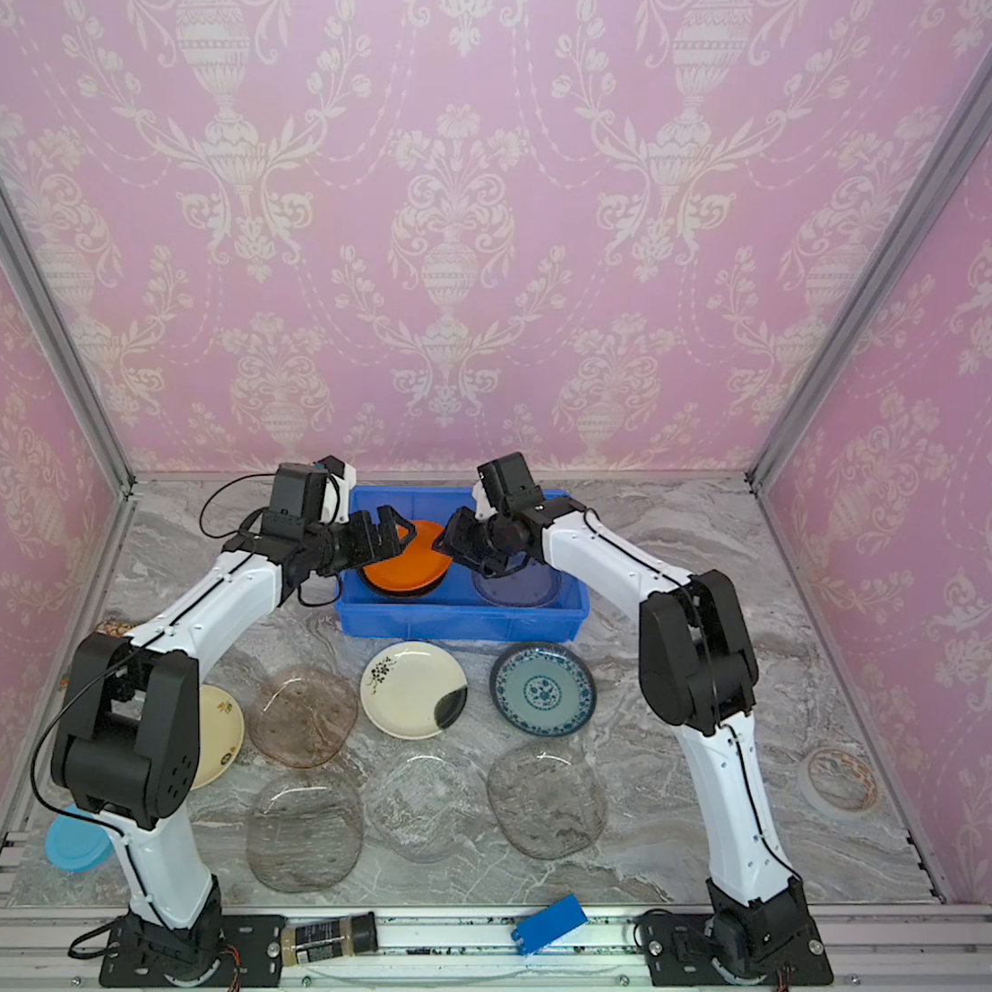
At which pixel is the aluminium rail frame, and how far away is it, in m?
(424, 987), 0.734 m
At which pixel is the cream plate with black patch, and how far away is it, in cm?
(414, 689), 96.0 cm
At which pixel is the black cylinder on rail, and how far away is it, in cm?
(356, 934), 73.7 cm
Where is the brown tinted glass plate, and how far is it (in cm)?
(303, 717), 94.3 cm
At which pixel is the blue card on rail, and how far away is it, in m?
(536, 931), 0.750 m
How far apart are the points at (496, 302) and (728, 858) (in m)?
0.772
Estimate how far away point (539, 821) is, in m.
0.849
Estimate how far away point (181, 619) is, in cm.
55.3
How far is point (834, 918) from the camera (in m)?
0.781
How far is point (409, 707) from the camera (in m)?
0.940
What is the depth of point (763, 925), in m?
0.645
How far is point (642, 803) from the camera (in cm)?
86.2
